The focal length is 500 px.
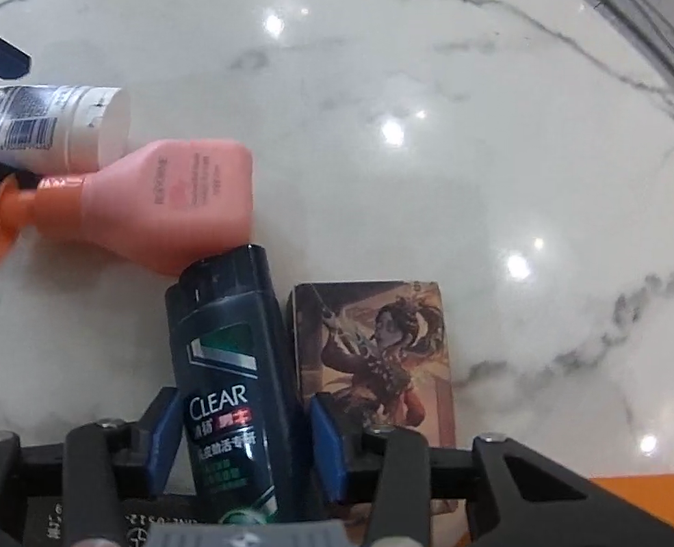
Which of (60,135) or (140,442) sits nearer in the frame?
(140,442)

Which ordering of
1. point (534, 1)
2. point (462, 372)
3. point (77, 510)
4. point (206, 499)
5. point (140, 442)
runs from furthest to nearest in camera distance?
point (534, 1) > point (462, 372) > point (206, 499) > point (140, 442) > point (77, 510)

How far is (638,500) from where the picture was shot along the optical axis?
0.119m

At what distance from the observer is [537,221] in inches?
9.80

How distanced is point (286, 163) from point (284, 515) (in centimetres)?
15.4

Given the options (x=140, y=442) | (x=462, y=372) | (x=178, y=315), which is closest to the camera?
(x=140, y=442)

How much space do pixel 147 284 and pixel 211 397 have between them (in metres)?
0.070

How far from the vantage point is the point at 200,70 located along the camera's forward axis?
0.784 feet

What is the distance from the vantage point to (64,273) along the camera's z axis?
0.192 metres

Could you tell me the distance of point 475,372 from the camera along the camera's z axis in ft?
0.705

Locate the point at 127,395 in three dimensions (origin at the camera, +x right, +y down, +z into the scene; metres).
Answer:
(-0.079, 0.047, 0.182)

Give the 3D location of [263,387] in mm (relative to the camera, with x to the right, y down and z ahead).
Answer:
(-22, 34, 152)

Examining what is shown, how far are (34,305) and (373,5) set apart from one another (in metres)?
0.248

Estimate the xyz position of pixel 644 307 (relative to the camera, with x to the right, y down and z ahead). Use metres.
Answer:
(0.173, 0.017, 0.249)

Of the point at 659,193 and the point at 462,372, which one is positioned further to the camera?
the point at 659,193

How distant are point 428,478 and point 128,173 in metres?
0.143

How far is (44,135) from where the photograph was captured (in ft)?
0.597

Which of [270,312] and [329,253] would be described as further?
[329,253]

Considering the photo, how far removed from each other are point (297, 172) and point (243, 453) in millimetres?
132

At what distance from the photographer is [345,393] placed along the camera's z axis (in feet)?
0.577

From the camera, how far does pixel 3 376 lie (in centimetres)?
17.2

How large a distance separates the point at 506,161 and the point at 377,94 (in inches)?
2.97

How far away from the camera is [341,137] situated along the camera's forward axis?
240mm
